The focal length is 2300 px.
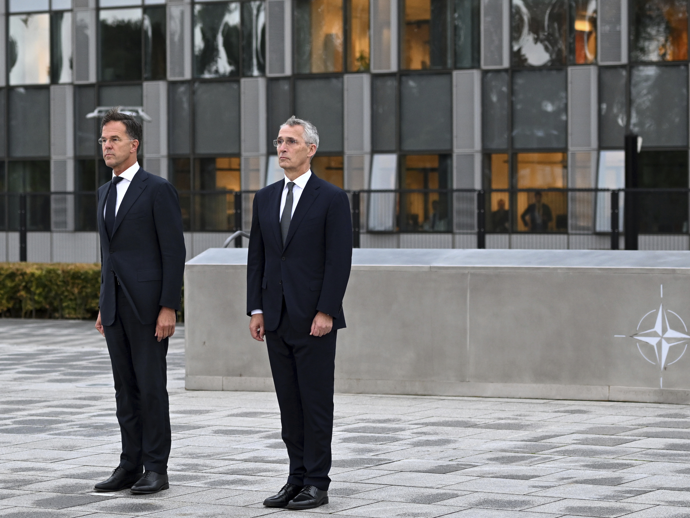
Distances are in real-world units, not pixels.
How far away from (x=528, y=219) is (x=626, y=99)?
15.4 meters

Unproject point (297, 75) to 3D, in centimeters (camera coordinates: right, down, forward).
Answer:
(-112, -433, 5432)

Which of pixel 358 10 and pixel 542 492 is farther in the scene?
pixel 358 10

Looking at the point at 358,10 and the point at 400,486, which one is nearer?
the point at 400,486

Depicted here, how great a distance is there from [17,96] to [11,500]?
159 feet

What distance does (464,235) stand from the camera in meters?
34.9

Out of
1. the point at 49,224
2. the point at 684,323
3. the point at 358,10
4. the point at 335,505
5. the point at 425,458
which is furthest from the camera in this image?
the point at 358,10

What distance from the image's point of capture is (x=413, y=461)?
13732 millimetres

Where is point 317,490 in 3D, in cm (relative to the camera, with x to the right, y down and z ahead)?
(-14, 114, 1137)

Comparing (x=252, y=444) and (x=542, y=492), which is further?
(x=252, y=444)

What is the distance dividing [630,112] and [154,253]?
123ft

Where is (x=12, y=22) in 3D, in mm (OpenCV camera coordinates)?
(-8571, -6076, 59303)

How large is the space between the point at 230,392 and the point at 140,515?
9.59 meters

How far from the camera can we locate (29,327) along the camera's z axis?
36469mm

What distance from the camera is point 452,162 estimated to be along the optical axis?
51736mm

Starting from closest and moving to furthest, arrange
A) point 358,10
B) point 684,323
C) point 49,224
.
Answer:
point 684,323 → point 49,224 → point 358,10

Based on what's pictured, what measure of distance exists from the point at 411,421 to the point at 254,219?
17.5 feet

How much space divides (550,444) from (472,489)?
9.46 feet

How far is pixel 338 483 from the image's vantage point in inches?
492

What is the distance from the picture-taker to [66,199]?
147 feet

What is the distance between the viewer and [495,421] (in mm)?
16790

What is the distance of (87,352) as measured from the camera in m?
28.6

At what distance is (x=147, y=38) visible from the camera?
188ft
